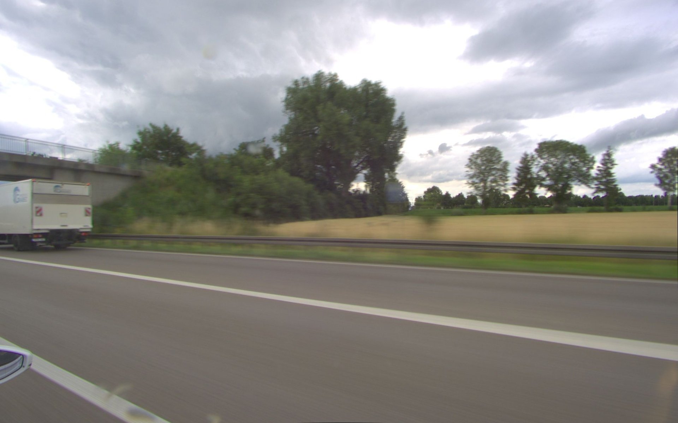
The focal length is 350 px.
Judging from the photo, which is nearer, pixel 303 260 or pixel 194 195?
pixel 303 260

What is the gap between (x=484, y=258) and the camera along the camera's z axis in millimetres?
11374

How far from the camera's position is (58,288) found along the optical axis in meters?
7.59

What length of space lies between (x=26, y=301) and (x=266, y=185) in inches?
1154

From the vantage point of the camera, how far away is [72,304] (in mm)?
6057

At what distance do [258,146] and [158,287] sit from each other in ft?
240

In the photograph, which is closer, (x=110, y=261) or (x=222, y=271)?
(x=222, y=271)

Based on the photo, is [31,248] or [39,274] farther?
[31,248]

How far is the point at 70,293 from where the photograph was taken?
709 centimetres

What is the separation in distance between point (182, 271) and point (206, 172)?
103 feet

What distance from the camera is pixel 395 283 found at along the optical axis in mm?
8080

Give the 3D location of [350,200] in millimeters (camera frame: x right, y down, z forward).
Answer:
(2068, -3168, 66887)

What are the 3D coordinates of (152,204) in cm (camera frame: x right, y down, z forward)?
(-1641, -114, 3042)

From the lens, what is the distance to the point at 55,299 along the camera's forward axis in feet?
21.6

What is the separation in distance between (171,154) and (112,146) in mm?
10841

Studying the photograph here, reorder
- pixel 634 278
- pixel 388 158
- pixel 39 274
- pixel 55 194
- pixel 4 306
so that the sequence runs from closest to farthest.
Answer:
pixel 4 306, pixel 634 278, pixel 39 274, pixel 55 194, pixel 388 158

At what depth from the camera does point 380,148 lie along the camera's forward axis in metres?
70.1

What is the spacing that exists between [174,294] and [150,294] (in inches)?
21.1

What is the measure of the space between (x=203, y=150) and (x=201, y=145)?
6.88ft

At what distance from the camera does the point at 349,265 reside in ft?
36.8

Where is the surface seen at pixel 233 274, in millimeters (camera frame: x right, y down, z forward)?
(-2872, 1478, 9402)

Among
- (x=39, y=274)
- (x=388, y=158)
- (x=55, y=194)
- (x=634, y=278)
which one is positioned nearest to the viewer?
(x=634, y=278)

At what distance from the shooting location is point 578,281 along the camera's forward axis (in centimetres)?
814
